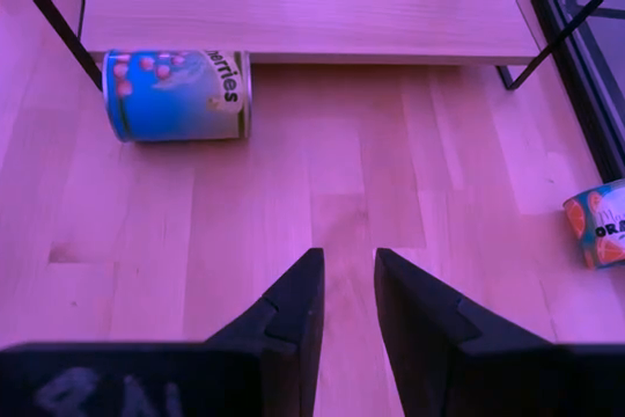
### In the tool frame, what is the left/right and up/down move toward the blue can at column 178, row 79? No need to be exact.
11 centimetres to the left and 5 centimetres up

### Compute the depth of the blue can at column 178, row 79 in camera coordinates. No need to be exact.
26 centimetres

